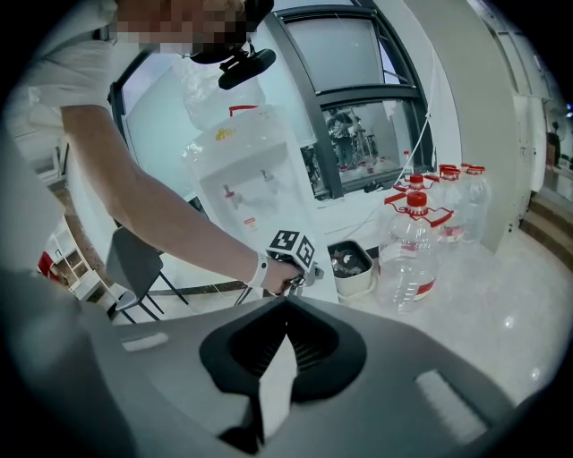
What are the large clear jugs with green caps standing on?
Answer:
The caps on the large clear jugs are red, not green, and the jugs stand on the pale, shiny floor.
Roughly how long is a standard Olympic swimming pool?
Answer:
50 metres
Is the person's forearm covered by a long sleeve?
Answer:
No, the person's forearm is bare.
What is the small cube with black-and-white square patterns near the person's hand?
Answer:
It is a cube printed with fiducial-style markers.
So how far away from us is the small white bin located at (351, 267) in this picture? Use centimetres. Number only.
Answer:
61.8
